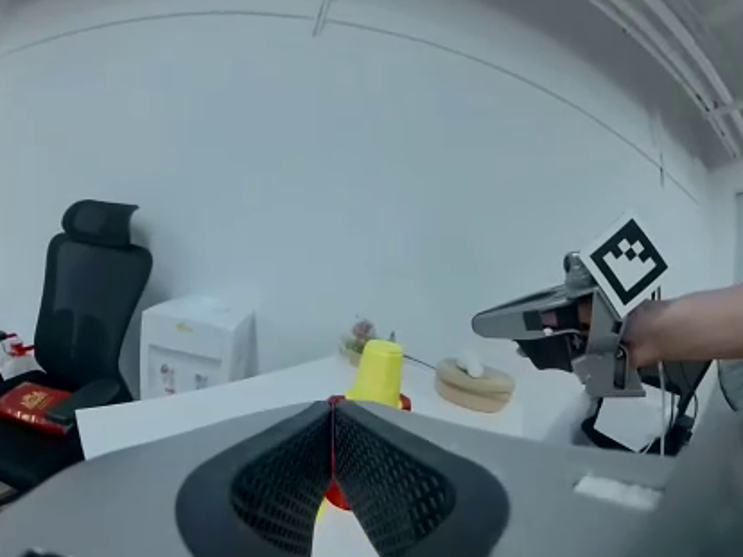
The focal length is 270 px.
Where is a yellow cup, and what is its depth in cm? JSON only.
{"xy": [381, 363], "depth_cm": 32.5}
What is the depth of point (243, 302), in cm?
105.1
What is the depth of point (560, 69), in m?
1.116
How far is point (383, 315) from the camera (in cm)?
109.0
